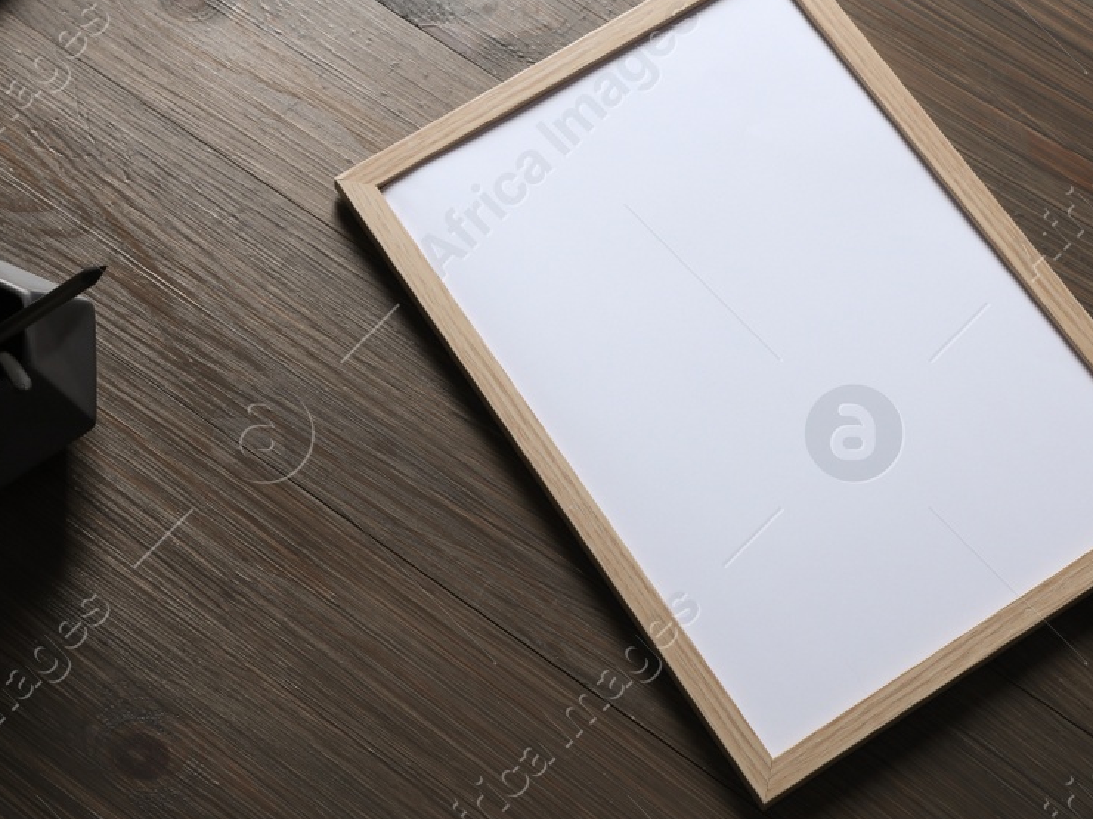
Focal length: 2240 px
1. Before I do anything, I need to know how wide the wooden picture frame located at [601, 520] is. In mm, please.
223
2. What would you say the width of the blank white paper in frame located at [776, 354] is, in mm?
193
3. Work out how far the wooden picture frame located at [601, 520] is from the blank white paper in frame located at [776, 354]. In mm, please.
102
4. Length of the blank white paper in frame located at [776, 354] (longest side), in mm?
286
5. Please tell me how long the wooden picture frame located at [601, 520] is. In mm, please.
312
